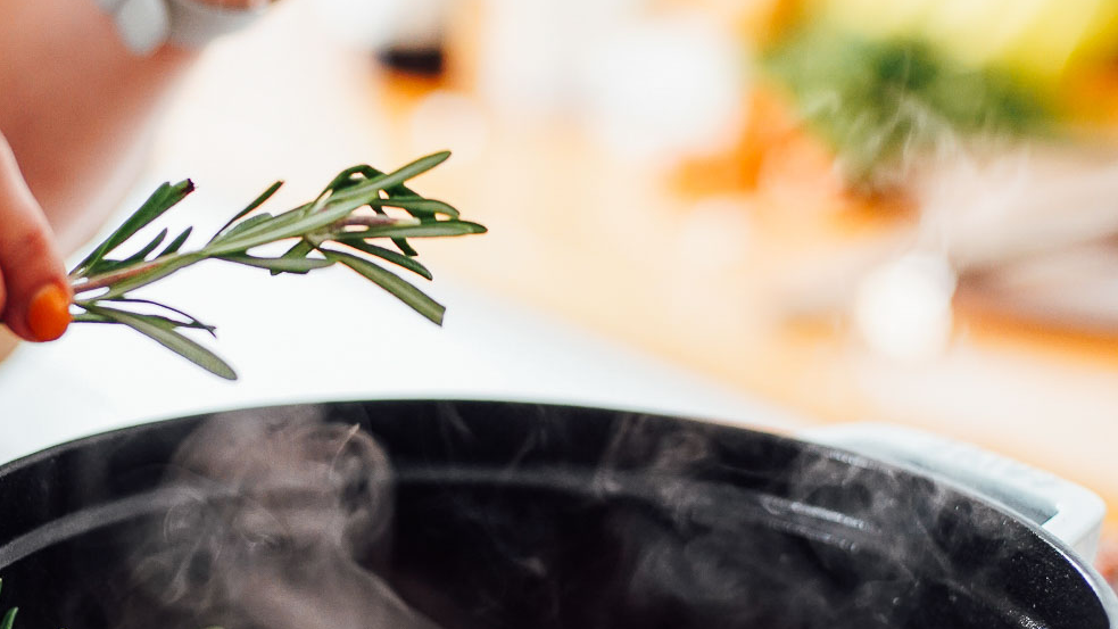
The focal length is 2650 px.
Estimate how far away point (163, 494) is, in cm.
60.2
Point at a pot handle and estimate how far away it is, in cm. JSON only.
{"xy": [982, 478], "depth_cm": 60.9}
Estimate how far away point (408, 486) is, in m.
0.637
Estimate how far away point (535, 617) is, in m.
0.655
